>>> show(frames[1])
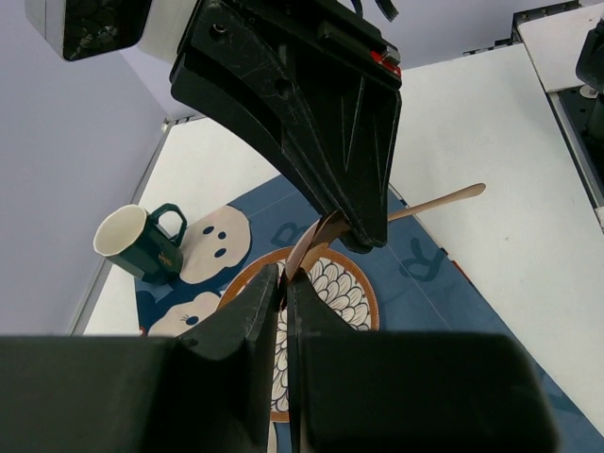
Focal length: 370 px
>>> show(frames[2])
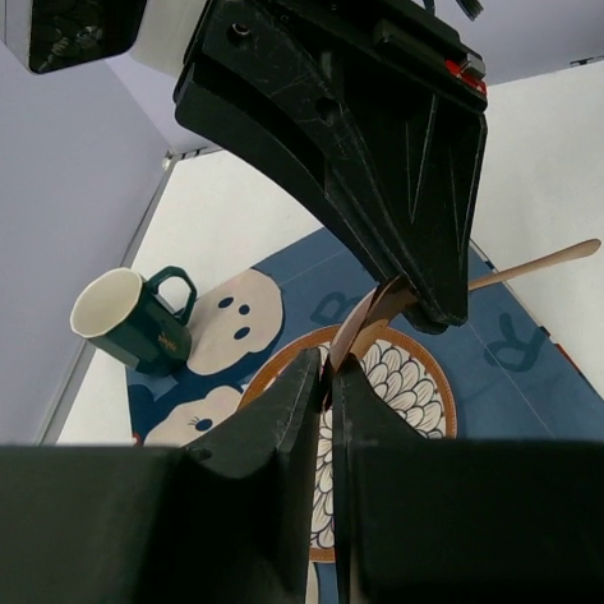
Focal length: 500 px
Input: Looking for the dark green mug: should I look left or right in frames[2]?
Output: left
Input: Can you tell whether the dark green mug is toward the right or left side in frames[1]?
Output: left
